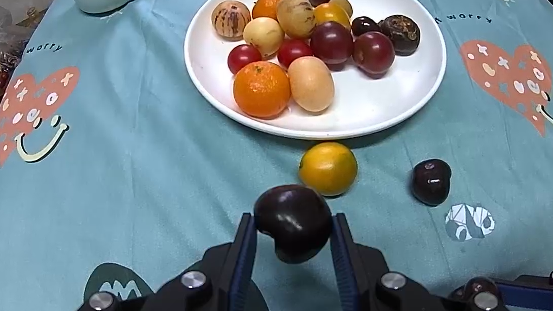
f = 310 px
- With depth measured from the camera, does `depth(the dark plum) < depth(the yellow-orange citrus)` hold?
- yes
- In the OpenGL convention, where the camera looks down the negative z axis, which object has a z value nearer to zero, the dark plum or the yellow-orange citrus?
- the dark plum
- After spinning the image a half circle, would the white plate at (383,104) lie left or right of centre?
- left
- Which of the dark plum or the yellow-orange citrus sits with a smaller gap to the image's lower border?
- the dark plum
